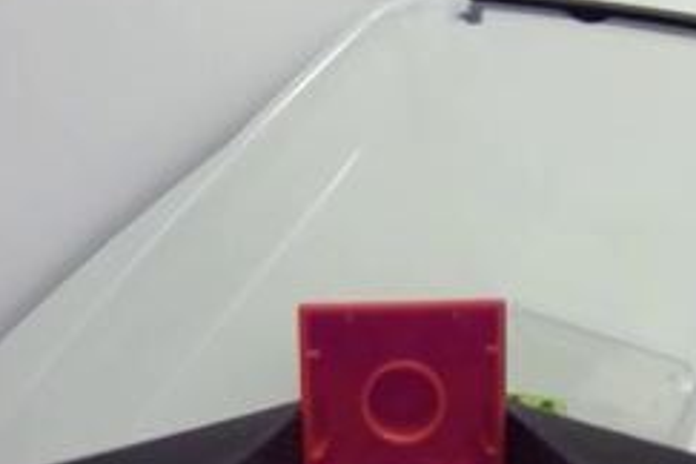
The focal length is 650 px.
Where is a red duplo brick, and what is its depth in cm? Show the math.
Pixel: (405, 396)
Edge pixels: (302, 400), (502, 400)
Apparent span = 502 - 302 = 200 px
Real span ≈ 3.2 cm
Depth = focal length × real span / apparent span = 650 × 3.2 / 200 = 10.4 cm
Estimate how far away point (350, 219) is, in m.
0.27
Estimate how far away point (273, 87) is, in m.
0.58
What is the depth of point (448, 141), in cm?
32.4
